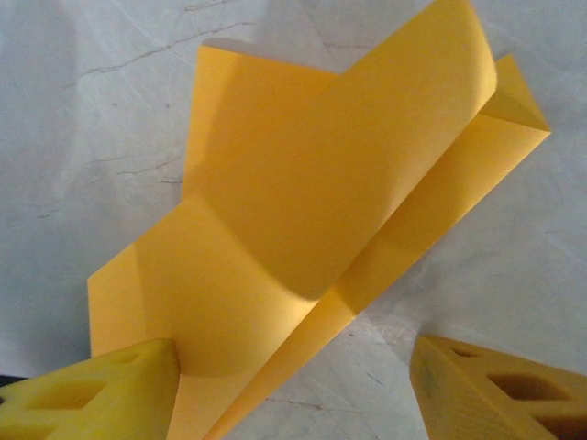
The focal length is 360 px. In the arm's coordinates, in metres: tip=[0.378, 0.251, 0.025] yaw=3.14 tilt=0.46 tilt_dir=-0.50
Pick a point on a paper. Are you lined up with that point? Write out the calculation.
Paper: at (273, 220)
Going straight down, the gripper lands at: (300, 350)
Gap right in the image ≈ -0.001 m
Gap up in the image ≈ 0.038 m
Image right, in the arm's axes = (cos(yaw), sin(yaw)) = (cos(3.14), sin(3.14)) = (-1.000, 0.002)
Image up, in the arm's axes = (-sin(yaw), cos(yaw)) = (-0.002, -1.000)
Move = gap right · image right + gap up · image up = -0.001 · (-1.000, 0.002) + 0.038 · (-0.002, -1.000) = (0.001, -0.038) m
New position = tip + move = (0.378, 0.251) + (0.001, -0.038) = (0.379, 0.213) m
Length of the move = √(0.001² + (-0.038)²) = 0.038 m
Lined up (within 0.02 m)? 0.038 ≥ 0.02, so no
